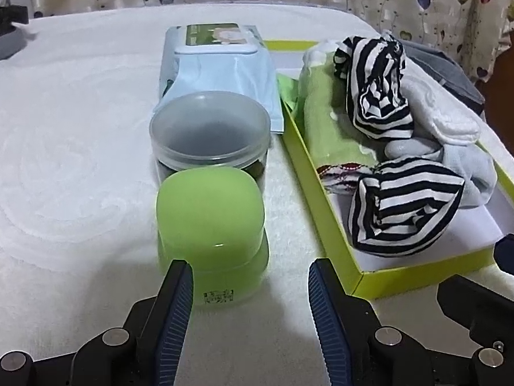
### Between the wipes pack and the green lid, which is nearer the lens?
Going with the green lid.

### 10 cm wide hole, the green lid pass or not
yes

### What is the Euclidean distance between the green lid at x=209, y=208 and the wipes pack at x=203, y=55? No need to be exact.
Approximately 14 cm.

